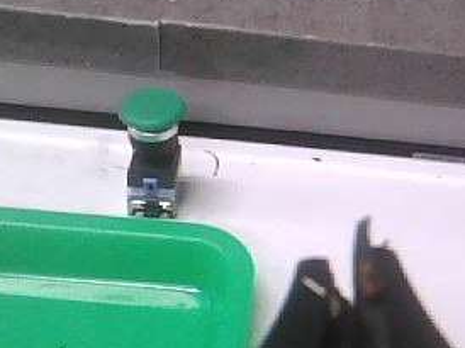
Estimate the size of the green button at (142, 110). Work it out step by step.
Physical span ≈ 3.6 cm
Opposite edges: (119, 110), (184, 110)
Apparent span = 184 − 119 = 65 px
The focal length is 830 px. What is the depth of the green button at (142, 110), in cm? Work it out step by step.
Depth = focal length × physical span / apparent span = 830 × 3.6 / 65 = 46.0 cm
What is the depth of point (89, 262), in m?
0.47
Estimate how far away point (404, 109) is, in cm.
57.4
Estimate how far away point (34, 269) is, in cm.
46.6
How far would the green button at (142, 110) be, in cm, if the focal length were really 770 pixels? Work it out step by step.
Depth = focal length × physical span / apparent span = 770 × 3.6 / 65 = 42.6 cm
